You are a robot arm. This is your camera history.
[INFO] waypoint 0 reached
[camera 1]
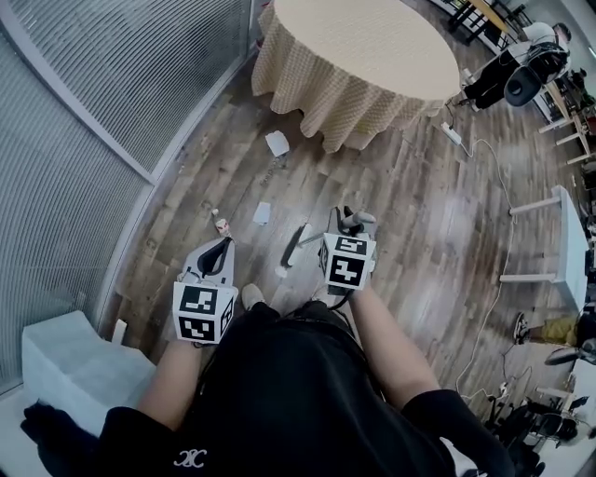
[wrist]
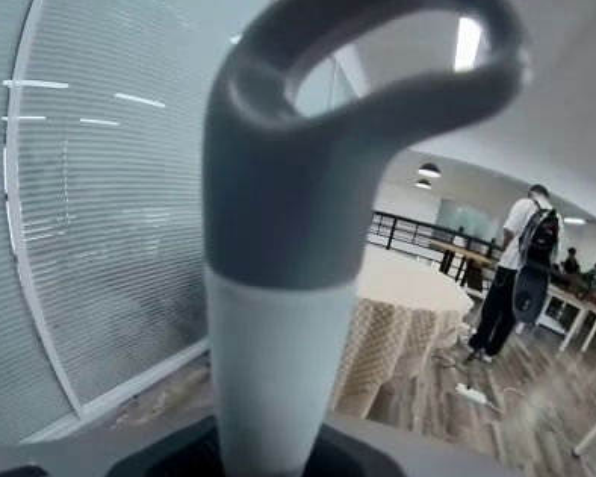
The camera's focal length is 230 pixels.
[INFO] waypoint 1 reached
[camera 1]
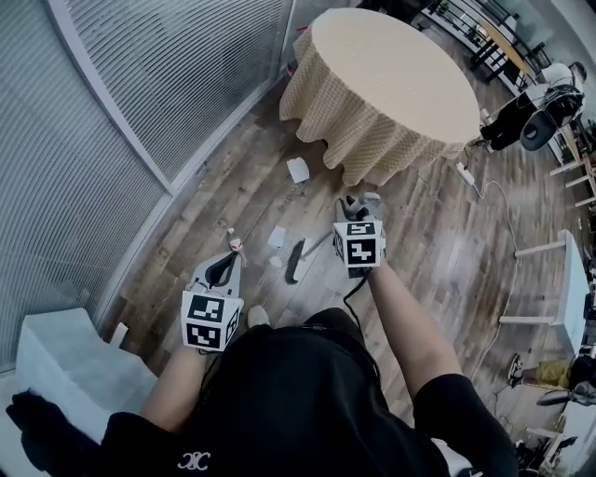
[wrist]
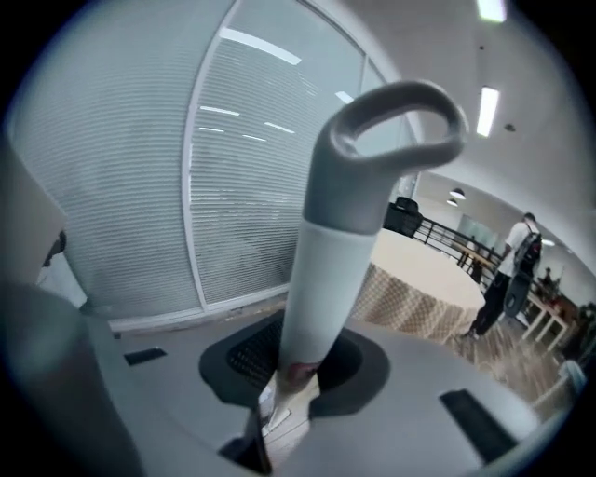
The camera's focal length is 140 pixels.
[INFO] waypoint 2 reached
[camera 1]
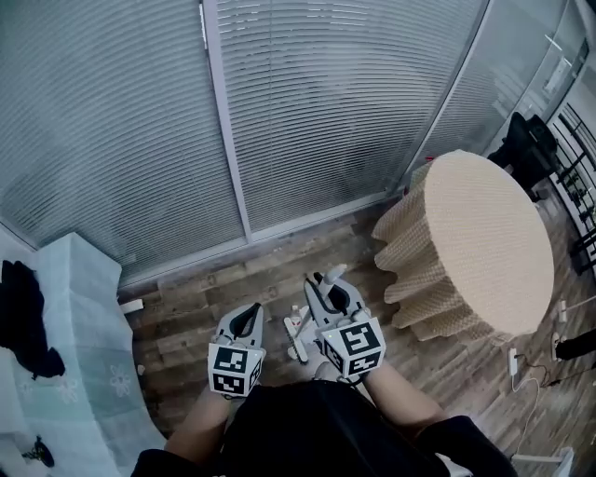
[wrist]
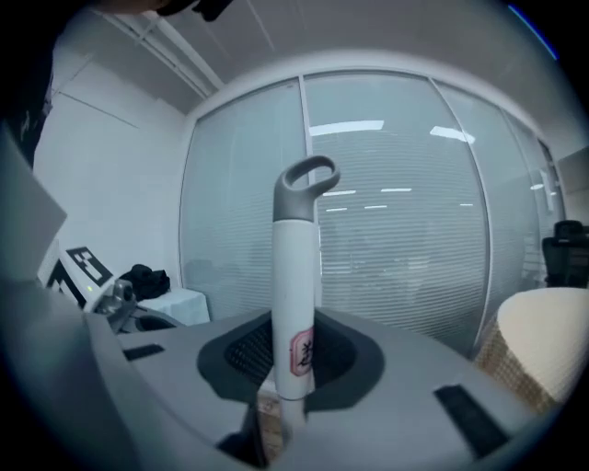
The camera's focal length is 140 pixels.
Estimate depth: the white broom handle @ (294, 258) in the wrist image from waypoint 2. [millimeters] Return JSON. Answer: {"value_mm": 77}
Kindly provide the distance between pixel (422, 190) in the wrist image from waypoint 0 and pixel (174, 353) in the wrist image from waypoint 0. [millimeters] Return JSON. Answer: {"value_mm": 5785}
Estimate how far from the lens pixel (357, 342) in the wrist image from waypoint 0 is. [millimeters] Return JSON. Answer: {"value_mm": 616}
